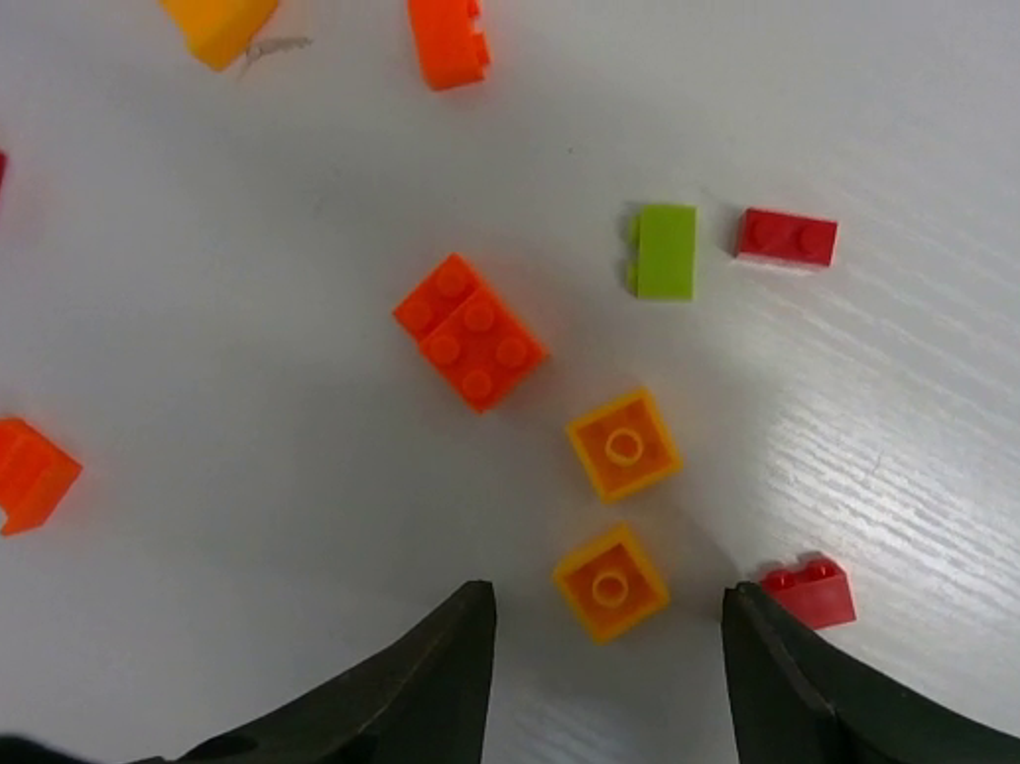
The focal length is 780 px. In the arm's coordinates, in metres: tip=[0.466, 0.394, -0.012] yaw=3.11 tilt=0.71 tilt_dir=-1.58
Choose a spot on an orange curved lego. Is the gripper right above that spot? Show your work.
Orange curved lego: pixel (28, 473)
Where the gripper would land: (608, 594)
Offset right in the image ≈ -0.109 m
Offset up in the image ≈ 0.025 m
Image right, in the arm's axes = (cos(yaw), sin(yaw)) = (cos(3.11), sin(3.11)) = (-1.000, 0.032)
Image up, in the arm's axes = (-sin(yaw), cos(yaw)) = (-0.032, -1.000)
Move = offset right × image right + offset up × image up = -0.109 × (-1.000, 0.032) + 0.025 × (-0.032, -1.000) = (0.108, -0.028) m
New position = tip + move = (0.466, 0.394) + (0.108, -0.028) = (0.574, 0.366) m
Distance to move = √(0.108² + (-0.028)²) = 0.112 m
Lined up (within 0.02 m)? 0.112 ≥ 0.02, so no
